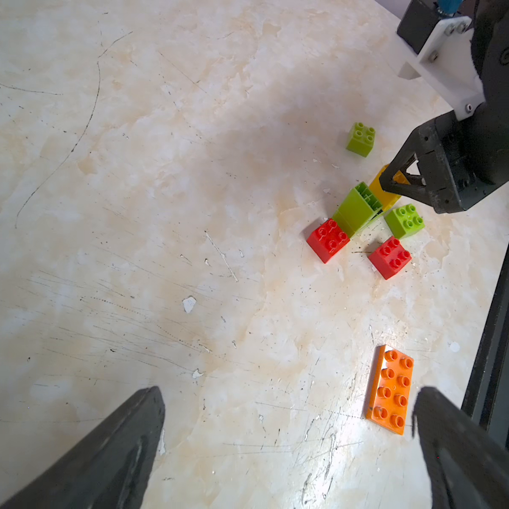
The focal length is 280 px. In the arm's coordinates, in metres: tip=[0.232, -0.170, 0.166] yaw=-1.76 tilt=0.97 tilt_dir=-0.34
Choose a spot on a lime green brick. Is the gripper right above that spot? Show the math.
Lime green brick: at (361, 207)
Spot straight below the gripper: (240, 404)
Error right in the picture: about 0.102 m
Error up in the picture: about 0.162 m
Picture right, in the arm's axes = (cos(yaw), sin(yaw)) = (cos(-1.76), sin(-1.76)) = (-0.188, -0.982)
Picture up, in the arm's axes = (-sin(yaw), cos(yaw)) = (0.982, -0.188)
Move = error right * picture right + error up * picture up = 0.102 * (-0.188, -0.982) + 0.162 * (0.982, -0.188) = (0.140, -0.131) m
New position = tip + move = (0.232, -0.170) + (0.140, -0.131) = (0.372, -0.301) m
Length of the move = sqrt(0.140^2 + (-0.131)^2) = 0.192 m
Lined up (within 0.02 m)? 0.192 >= 0.02, so no
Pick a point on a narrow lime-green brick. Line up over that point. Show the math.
Narrow lime-green brick: at (403, 219)
Spot straight below the gripper: (240, 404)
Error right in the picture: about 0.175 m
Error up in the picture: about 0.179 m
Picture right, in the arm's axes = (cos(yaw), sin(yaw)) = (cos(-1.76), sin(-1.76)) = (-0.188, -0.982)
Picture up, in the arm's axes = (-sin(yaw), cos(yaw)) = (0.982, -0.188)
Move = error right * picture right + error up * picture up = 0.175 * (-0.188, -0.982) + 0.179 * (0.982, -0.188) = (0.143, -0.206) m
New position = tip + move = (0.232, -0.170) + (0.143, -0.206) = (0.375, -0.376) m
Length of the move = sqrt(0.143^2 + (-0.206)^2) = 0.251 m
Lined up before the move (within 0.02 m)? 0.251 >= 0.02, so no
